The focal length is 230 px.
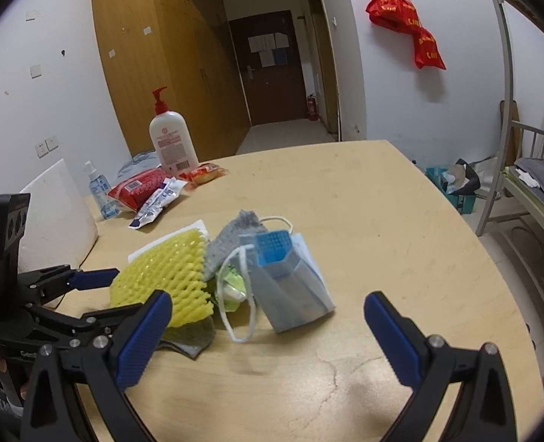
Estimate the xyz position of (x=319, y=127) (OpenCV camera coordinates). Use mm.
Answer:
(713, -1419, 3240)

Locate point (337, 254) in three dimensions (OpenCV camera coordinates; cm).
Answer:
(6.5, 3.3, 22.1)

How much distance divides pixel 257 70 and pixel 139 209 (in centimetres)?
387.9

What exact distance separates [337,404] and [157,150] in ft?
1.611

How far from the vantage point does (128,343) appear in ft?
0.209

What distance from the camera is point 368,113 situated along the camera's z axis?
130.0 cm

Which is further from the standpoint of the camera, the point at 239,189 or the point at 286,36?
the point at 286,36

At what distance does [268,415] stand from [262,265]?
10.7 centimetres

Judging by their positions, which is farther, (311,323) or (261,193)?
(261,193)

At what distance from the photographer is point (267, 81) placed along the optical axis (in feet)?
11.225

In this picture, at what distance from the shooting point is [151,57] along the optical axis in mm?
1173

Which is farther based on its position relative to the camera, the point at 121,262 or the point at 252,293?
the point at 121,262

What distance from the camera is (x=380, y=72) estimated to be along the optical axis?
111.6 cm

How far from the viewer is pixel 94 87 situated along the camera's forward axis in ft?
3.710

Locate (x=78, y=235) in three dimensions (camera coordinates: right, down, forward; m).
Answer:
(-0.320, 0.022, 0.282)

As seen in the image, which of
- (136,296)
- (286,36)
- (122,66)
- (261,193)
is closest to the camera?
(136,296)

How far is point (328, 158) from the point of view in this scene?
409mm

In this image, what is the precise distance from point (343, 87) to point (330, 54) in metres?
0.977

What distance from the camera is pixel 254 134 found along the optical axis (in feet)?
11.092

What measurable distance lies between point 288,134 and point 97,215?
9.958 feet

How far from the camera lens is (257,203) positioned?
0.323 meters

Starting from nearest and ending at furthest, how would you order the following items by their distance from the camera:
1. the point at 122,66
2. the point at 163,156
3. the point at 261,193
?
1. the point at 261,193
2. the point at 163,156
3. the point at 122,66

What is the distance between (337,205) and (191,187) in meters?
0.269
